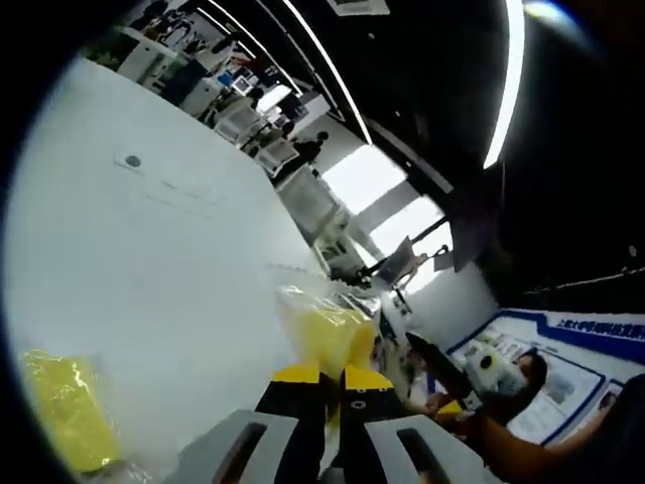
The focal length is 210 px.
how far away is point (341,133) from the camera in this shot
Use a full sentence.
The range from the camera to point (341,133) is 379.2 cm.
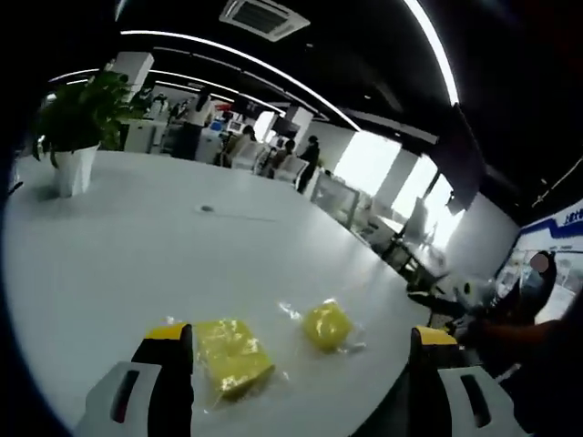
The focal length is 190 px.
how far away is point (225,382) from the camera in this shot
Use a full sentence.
The range from the camera to point (225,382) is 13.8 cm.
